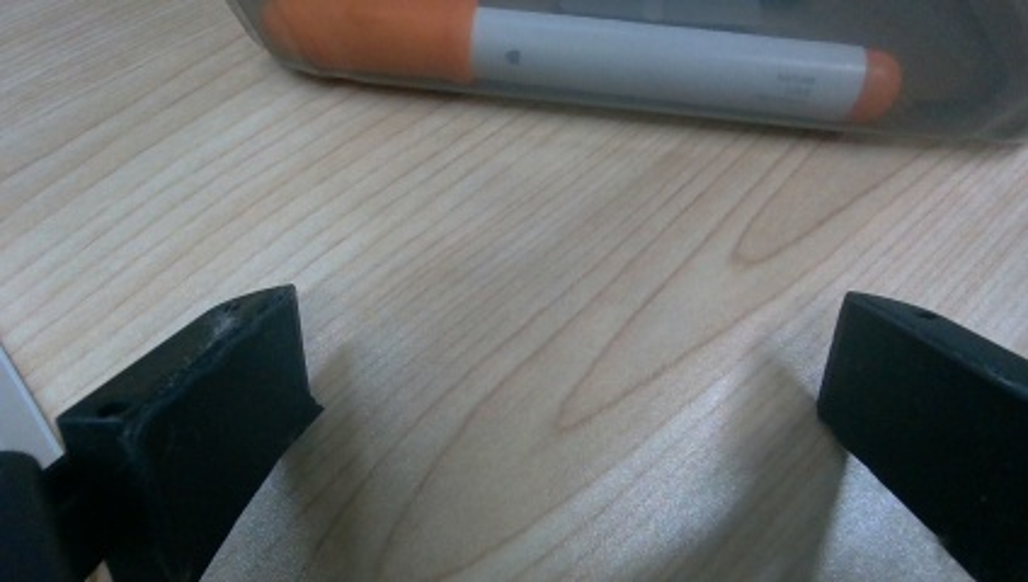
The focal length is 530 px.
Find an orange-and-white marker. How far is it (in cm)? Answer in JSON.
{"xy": [461, 42], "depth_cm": 11.2}
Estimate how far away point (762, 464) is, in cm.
9.4
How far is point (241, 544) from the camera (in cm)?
8.7
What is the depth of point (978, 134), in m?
0.12
